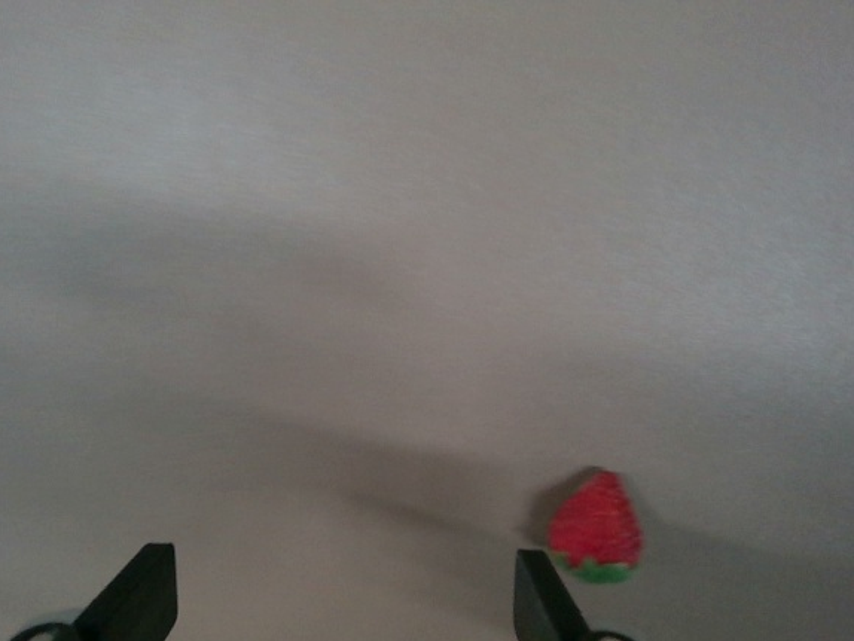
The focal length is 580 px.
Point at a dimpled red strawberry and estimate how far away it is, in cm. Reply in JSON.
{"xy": [594, 528], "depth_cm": 19.5}
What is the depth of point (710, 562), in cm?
20.2
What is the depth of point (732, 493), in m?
0.197
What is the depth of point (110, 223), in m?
0.219
